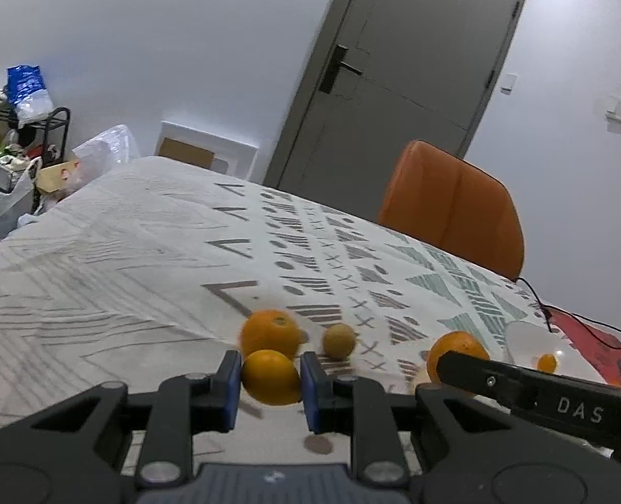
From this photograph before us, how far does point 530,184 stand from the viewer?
4.356ft

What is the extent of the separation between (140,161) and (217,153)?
48.96 inches

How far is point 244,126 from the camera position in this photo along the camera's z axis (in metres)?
1.65

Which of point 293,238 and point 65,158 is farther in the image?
point 65,158

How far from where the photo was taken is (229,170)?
170.3 cm

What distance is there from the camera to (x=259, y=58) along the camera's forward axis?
1518 mm

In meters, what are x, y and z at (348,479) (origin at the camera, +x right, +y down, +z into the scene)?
(0.007, 0.038, 0.057)

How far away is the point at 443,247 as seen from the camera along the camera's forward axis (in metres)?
0.94

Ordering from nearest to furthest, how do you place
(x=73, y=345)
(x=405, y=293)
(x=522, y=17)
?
1. (x=73, y=345)
2. (x=405, y=293)
3. (x=522, y=17)

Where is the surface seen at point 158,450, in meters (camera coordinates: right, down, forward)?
(-0.029, 0.038, 0.062)

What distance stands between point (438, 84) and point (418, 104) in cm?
15.3

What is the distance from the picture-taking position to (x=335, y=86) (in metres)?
1.61

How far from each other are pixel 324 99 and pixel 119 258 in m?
1.55

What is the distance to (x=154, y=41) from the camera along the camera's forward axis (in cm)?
140.8

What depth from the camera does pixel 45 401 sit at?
0.458 ft

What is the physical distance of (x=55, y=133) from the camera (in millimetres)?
1462

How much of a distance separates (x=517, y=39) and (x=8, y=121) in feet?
8.21

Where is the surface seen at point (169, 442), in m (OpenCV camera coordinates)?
(-0.027, 0.038, 0.065)

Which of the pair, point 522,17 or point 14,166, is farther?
point 522,17

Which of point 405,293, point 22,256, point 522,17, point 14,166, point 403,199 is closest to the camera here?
point 22,256

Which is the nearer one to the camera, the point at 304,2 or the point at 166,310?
the point at 166,310

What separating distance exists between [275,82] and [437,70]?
775 mm

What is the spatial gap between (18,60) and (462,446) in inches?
84.18
